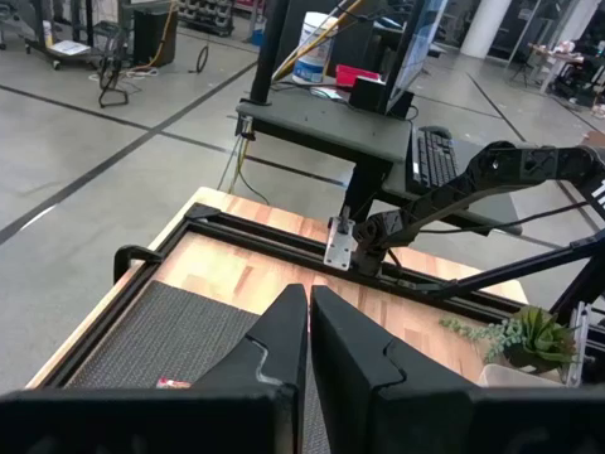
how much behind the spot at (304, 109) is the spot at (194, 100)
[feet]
8.6 feet.
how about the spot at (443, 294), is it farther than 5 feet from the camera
Nope.
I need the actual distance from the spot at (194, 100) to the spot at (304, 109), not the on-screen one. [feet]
9.7 feet.
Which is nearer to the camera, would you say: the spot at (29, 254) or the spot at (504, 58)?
The spot at (29, 254).
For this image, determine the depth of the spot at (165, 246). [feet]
2.4 feet.
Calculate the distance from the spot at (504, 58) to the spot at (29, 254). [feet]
21.9 feet.
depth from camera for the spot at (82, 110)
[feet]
10.1 feet.
